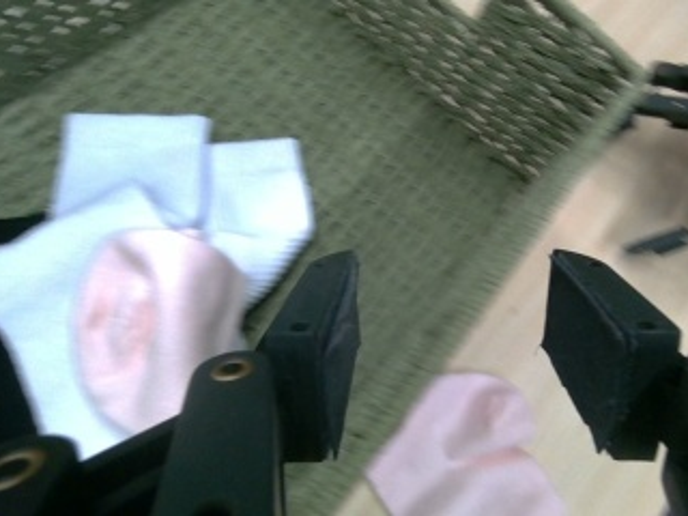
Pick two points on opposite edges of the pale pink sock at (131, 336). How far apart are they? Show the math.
Actual size ~ 7.5 cm
Edges: (84, 386), (216, 250)
Apparent size = sqrt((216 - 84)**2 + (386 - 250)**2) = 190 px
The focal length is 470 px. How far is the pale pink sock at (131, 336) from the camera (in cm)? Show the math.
Depth = focal length * actual size / apparent size = 470 * 7.5 / 190 = 18.6 cm
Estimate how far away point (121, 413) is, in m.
0.180
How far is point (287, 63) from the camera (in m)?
0.294
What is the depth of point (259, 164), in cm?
26.1
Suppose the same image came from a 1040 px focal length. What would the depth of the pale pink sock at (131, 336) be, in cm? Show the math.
Depth = focal length * actual size / apparent size = 1040 * 7.5 / 190 = 41.1 cm
